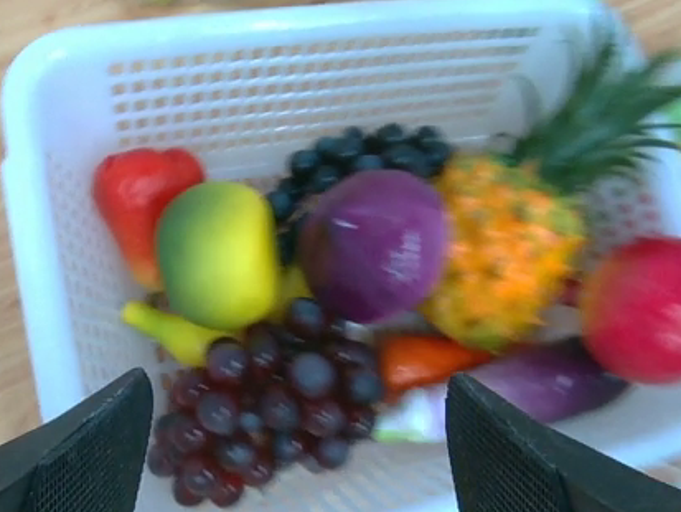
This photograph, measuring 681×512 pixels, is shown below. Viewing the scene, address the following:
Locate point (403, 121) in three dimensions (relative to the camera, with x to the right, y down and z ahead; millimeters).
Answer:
(41, -88, 435)

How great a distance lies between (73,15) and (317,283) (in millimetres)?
254

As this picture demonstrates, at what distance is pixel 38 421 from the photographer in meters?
0.34

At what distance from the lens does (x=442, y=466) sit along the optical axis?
33.2 centimetres

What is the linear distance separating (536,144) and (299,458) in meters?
0.21

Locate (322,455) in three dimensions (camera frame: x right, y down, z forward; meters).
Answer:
(-0.009, 0.098, 0.310)

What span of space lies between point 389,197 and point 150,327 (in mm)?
151

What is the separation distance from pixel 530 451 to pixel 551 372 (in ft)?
0.90

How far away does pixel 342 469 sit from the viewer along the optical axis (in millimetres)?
351

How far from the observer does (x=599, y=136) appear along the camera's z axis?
354 mm

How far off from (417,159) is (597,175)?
0.314 ft

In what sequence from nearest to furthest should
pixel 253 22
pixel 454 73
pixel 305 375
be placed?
pixel 305 375 < pixel 253 22 < pixel 454 73

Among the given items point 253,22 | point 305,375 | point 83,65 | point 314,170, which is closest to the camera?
point 305,375

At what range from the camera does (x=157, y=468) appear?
31.8 cm

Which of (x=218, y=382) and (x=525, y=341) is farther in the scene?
(x=525, y=341)

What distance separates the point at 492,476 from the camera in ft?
0.37

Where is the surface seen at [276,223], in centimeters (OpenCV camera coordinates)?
(-3.6, -1.7, 35.8)

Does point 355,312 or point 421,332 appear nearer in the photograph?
point 355,312

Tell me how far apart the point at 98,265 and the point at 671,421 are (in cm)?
31.5

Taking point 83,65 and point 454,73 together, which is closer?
point 83,65

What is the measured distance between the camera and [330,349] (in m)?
0.31

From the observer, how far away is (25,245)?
27.0cm

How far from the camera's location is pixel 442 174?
0.37 m
